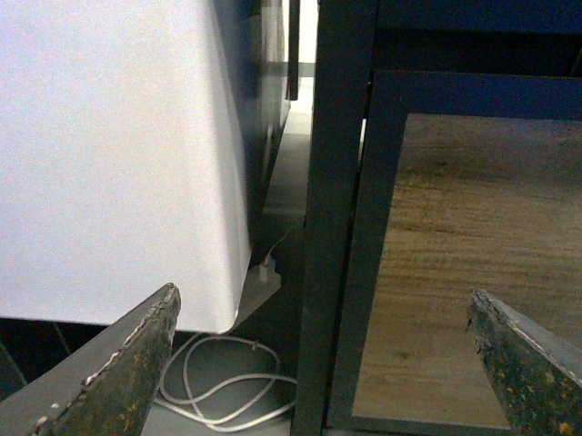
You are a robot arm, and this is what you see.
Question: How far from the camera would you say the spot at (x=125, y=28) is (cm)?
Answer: approximately 21.9 centimetres

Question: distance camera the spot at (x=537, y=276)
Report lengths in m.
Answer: approximately 0.359 metres

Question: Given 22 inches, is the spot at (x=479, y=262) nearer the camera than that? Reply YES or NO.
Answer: YES

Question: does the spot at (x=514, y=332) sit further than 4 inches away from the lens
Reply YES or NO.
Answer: NO

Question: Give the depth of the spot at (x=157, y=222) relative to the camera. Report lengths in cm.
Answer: approximately 28.8 centimetres

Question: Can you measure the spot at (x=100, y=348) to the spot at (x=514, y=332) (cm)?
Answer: approximately 8.8 centimetres

